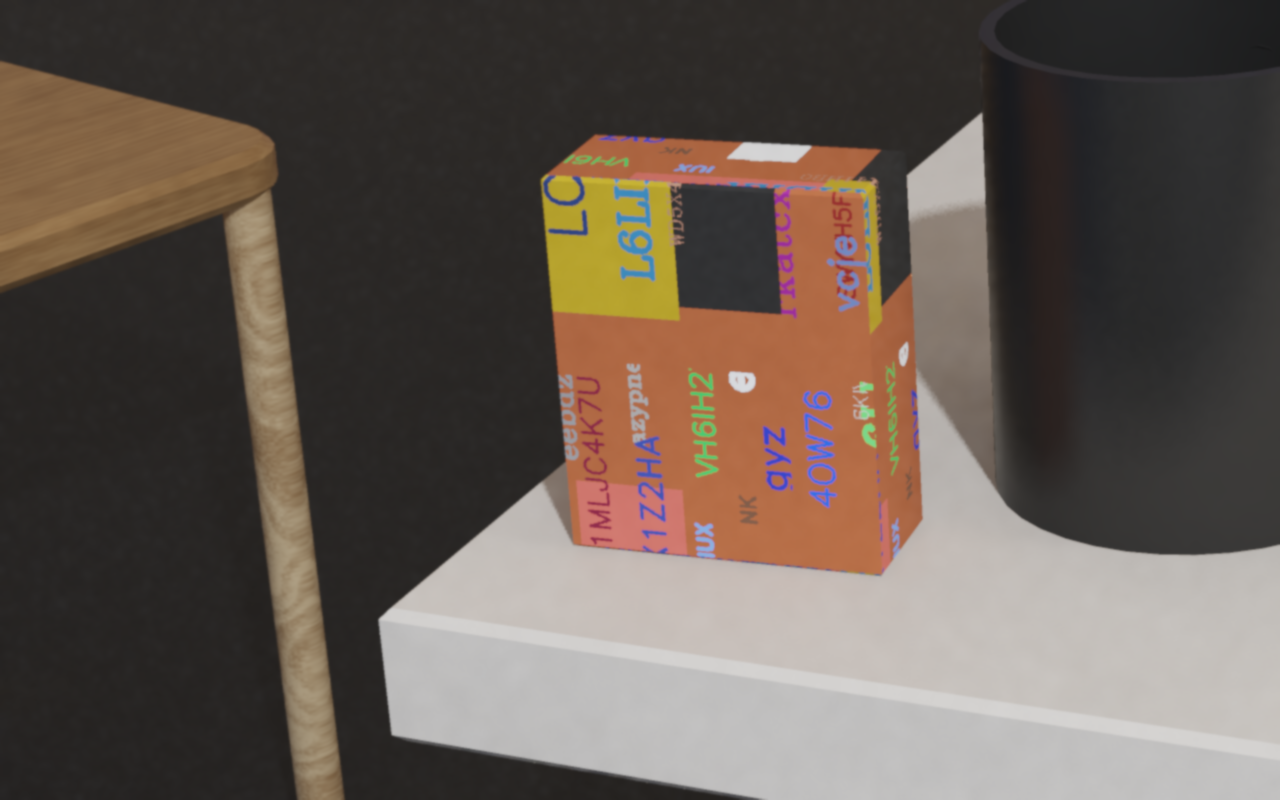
Prompt: Would you say the spot at pixel column 215, row 57 is behind the box @ column 736, row 350, depth-wise, from the camera's view? Write 1 for yes and 0 for no.
Response: 1

Prompt: The spot at pixel column 589, row 53 closer than the spot at pixel column 555, row 461? Write 1 for yes and 0 for no.
Response: 0

Prompt: Check which of the spot at pixel column 662, row 126 and the spot at pixel column 1018, row 255 is farther from the camera. Answer in a sentence.
Response: Of the spot at pixel column 662, row 126 and the spot at pixel column 1018, row 255, the more distant from the viewpoint is the spot at pixel column 662, row 126.

Prompt: Range to the spot at pixel column 103, row 234? Answer in a sentence.
Response: From the lens, the spot at pixel column 103, row 234 is about 1.79 m away.

Prompt: How far off is the spot at pixel column 589, row 53 from the box @ column 736, row 350? Answer in a sentence.
Response: The 3D distance between the box @ column 736, row 350 and the spot at pixel column 589, row 53 comes to 2.98 m.

